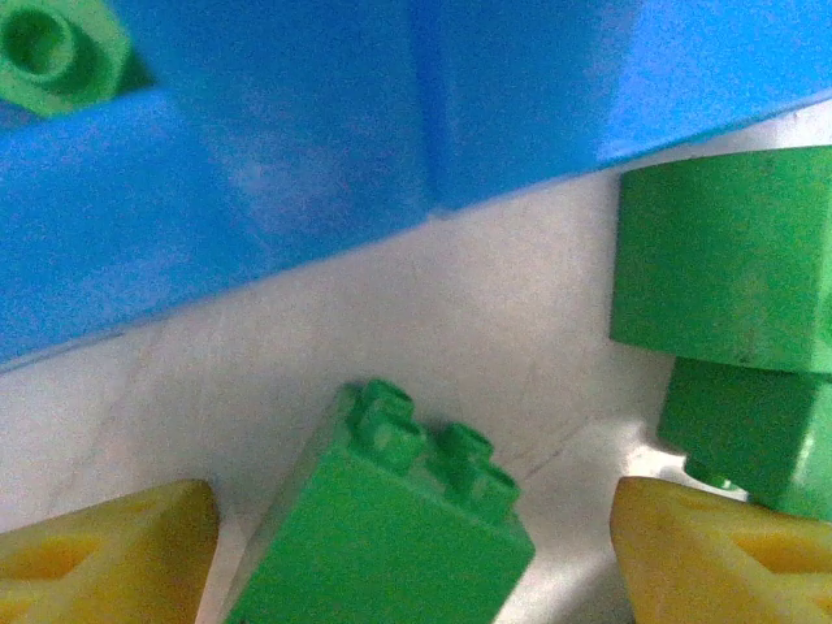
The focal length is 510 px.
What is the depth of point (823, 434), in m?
0.07
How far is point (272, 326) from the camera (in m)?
0.09
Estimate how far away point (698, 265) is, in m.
0.08
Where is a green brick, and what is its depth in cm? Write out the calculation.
Pixel: (723, 269)
Edges: (721, 156), (721, 362)
Apparent size = 362 − 156 = 206 px
Real size ≈ 3.1 cm
Distance = focal length × real size ÷ apparent size = 510 × 3.1 ÷ 206 = 7.7 cm
